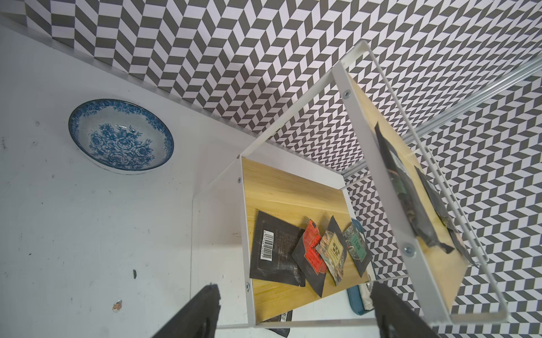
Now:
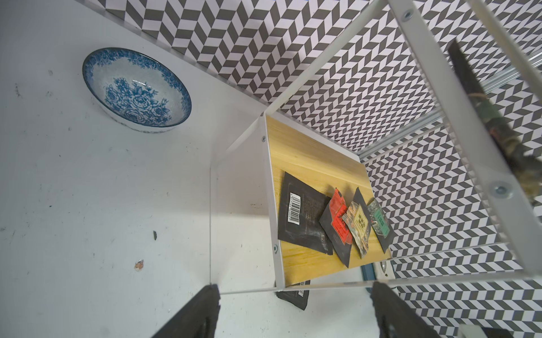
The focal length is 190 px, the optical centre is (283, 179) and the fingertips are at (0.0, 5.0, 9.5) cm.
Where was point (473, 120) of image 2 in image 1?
[391, 191]
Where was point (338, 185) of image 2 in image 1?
[314, 215]
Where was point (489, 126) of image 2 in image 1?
[399, 198]
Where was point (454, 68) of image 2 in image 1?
[378, 145]
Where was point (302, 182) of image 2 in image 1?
[276, 218]
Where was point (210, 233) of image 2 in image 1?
[191, 266]
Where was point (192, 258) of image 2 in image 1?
[172, 294]
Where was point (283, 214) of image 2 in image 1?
[256, 252]
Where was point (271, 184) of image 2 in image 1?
[245, 224]
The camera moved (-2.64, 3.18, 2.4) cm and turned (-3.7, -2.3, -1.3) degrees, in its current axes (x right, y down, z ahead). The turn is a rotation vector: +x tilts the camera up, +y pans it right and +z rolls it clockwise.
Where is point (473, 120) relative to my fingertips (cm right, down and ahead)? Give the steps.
Match in image 1: (391, 191)
Lens distortion: small
Without the rotation = (391, 191) rotated by (3.7, 2.3, 1.3) degrees = (401, 181)
Shift in x = 401 - 473 = -72 px
Pixels from centre = 401 - 283 = 118 px
Depth = (focal length × move right - pixels from centre × move ahead) / shift = (190 × (-2.64) - 118 × 2.4) / (-72) = (-501.6 - 283.2) / (-72) = -784.8 / (-72) = 10.9 cm
Right of the camera ≈ 10.9 cm
Down from the camera ≈ -3.2 cm
From the fingertips = (right, down, depth) - fingertips = (10.9, -3.2, 10.9) - (0.0, 5.0, 9.5) = (10.9, -8.2, 1.4) cm
Between the fingers? no
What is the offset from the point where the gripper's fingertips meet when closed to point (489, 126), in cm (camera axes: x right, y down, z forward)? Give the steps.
Match in image 1: (399, 198)
Lens distortion: small
Without the rotation = (399, 198) rotated by (3.7, 2.3, 1.3) degrees = (409, 189)
Shift in x = 409 - 489 = -80 px
Pixels from centre = 409 - 283 = 126 px
Depth = (focal length × move right - pixels from centre × move ahead) / shift = (190 × (-2.64) - 126 × 2.4) / (-80) = (-501.6 - 302.4) / (-80) = -804 / (-80) = 10.1 cm
Right of the camera = (x - centre x) × depth / focal length = (489 - 283) × 10.1 / 190 = 11.0 cm
Down from the camera = (y - centre y) × depth / focal length = (126 - 179) × 10.1 / 190 = -2.8 cm
From the fingertips = (right, down, depth) - fingertips = (11.0, -2.8, 10.1) - (0.0, 5.0, 9.5) = (11.0, -7.8, 0.6) cm
Between the fingers? no
